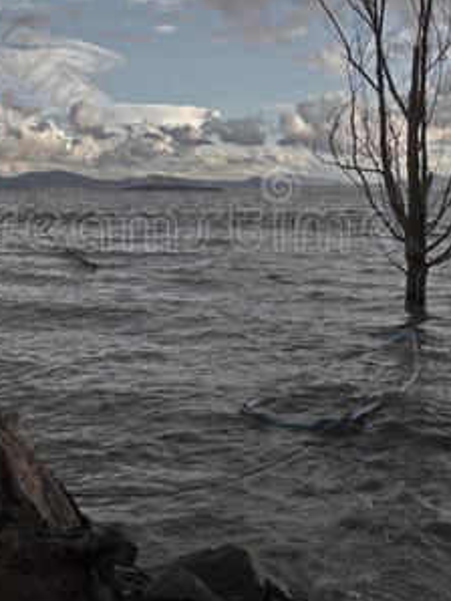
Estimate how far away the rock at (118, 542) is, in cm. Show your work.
Endpoints: (93, 544), (137, 544)
True size ≈ 24.3 cm
Size in the image = 137 − 93 = 44 px
Focal length ≈ 670 px
Distance = focal length × true size / size in the image = 670 × 24.3 / 44 = 370.0 cm
